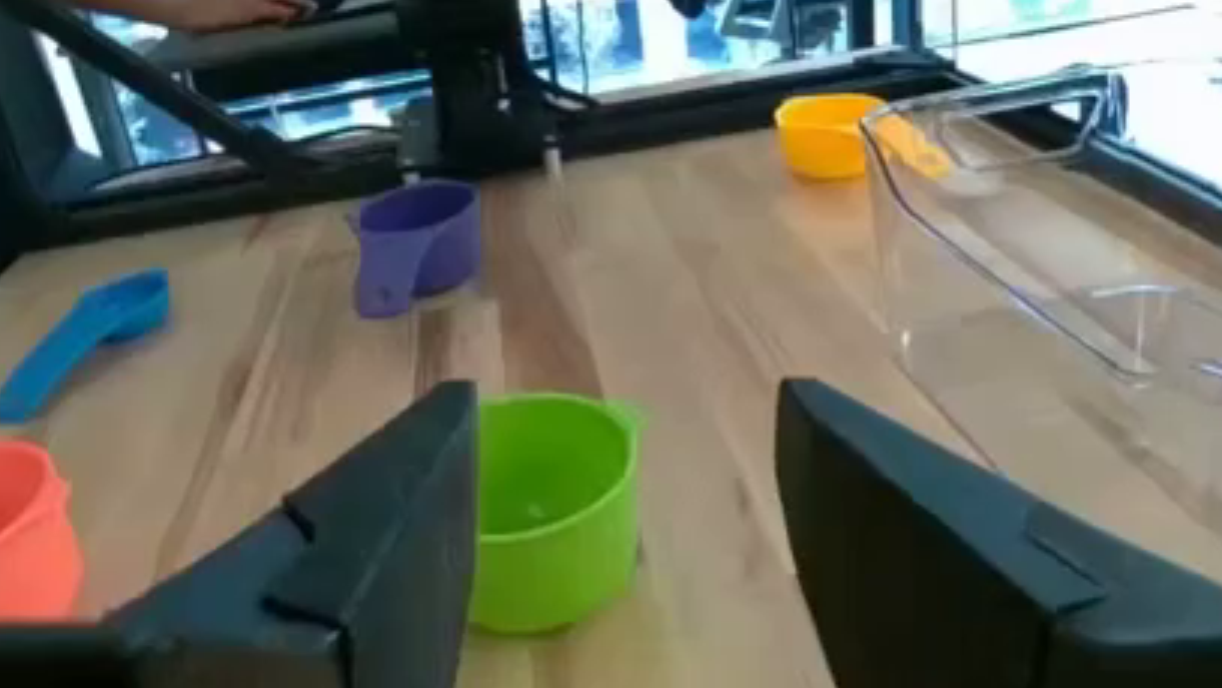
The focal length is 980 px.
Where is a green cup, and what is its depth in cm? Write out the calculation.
Pixel: (559, 449)
Opposite edges: (551, 628), (562, 394)
Size in the image = √((562 − 551)² + (628 − 394)²) = 234 px
Physical size ≈ 8.0 cm
Distance = focal length × physical size / size in the image = 980 × 8.0 / 234 = 33.5 cm
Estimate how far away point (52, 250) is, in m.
0.740
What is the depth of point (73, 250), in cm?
73.2
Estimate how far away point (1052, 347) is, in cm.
42.4
